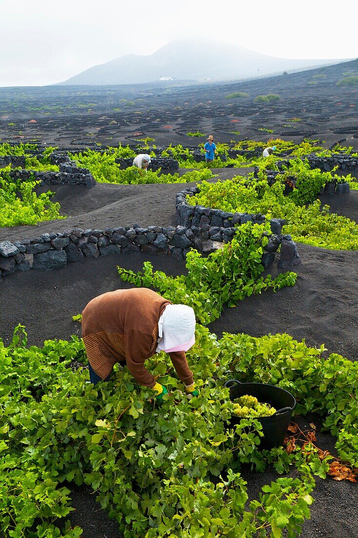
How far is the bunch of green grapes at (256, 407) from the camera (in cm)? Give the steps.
Opposite edges: (232, 410), (276, 410)
Actual span ~ 40.1 cm
Apparent span = 276 - 232 = 44 px
Focal length ~ 360 px
Distance from the camera = focal length * actual span / apparent span = 360 * 40.1 / 44 = 328.1 cm
